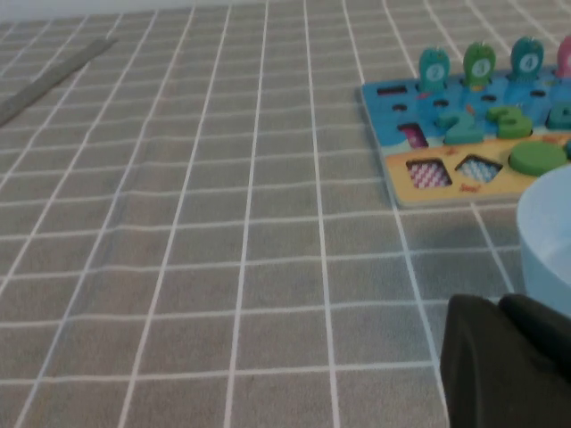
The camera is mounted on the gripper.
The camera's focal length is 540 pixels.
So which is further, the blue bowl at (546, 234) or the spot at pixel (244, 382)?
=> The blue bowl at (546, 234)
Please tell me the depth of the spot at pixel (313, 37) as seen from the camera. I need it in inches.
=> 23.5 in
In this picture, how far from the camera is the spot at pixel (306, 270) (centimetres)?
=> 30.7 cm
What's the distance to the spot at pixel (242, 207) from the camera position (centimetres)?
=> 36.1 cm
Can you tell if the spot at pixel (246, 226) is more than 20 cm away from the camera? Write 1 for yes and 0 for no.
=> 1
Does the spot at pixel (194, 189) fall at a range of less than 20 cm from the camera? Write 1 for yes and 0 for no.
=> 0
